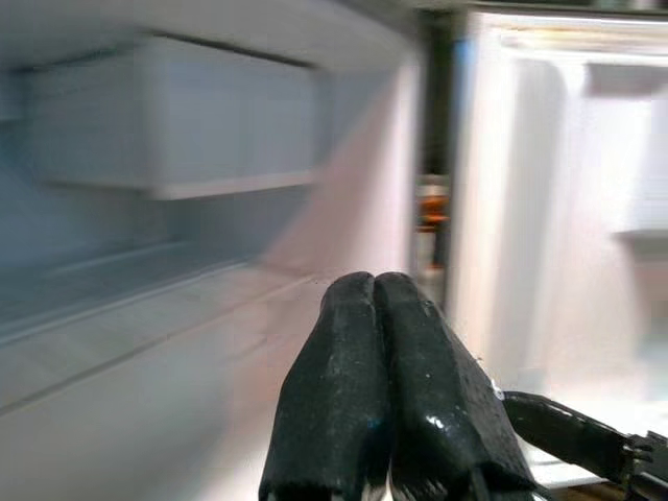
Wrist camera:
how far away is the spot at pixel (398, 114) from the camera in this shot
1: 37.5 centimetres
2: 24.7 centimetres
1
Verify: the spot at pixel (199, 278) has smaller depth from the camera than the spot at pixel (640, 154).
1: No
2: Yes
1
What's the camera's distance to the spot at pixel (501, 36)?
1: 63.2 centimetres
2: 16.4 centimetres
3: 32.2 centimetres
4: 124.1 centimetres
3
